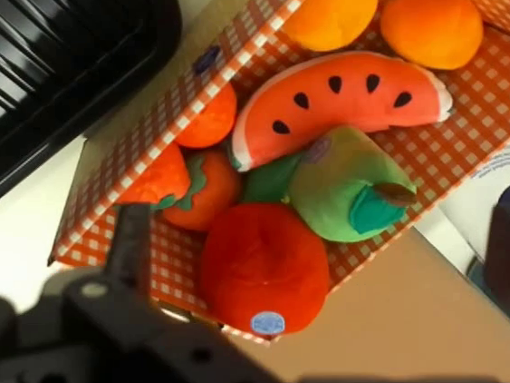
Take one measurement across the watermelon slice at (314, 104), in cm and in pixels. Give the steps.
True size: about 12.2 cm
Endpoints: (234, 125), (434, 75)
Apparent size = sqrt((434 - 234)^2 + (125 - 75)^2) = 206 px
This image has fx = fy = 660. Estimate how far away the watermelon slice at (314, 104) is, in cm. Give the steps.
Depth = focal length * true size / apparent size = 660 * 12.2 / 206 = 39.1 cm
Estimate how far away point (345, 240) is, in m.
0.386
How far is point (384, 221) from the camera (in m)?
0.359
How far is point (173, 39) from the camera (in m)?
0.373
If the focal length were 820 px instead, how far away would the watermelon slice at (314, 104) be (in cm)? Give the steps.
Depth = focal length * true size / apparent size = 820 * 12.2 / 206 = 48.6 cm
